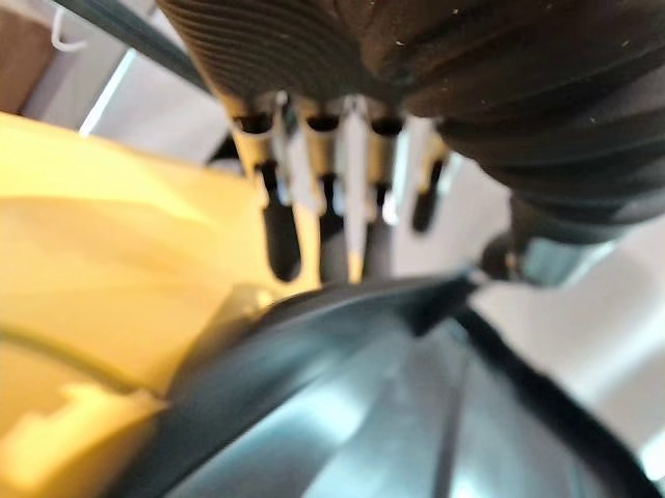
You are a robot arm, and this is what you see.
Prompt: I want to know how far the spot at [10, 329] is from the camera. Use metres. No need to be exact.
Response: 0.06

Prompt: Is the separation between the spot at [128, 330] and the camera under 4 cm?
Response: No.

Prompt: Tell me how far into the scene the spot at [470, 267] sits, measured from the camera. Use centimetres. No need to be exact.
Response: 15

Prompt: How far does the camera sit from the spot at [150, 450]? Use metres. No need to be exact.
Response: 0.06

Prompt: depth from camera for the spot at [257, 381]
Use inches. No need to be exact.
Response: 3

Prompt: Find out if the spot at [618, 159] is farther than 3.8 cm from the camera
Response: Yes.

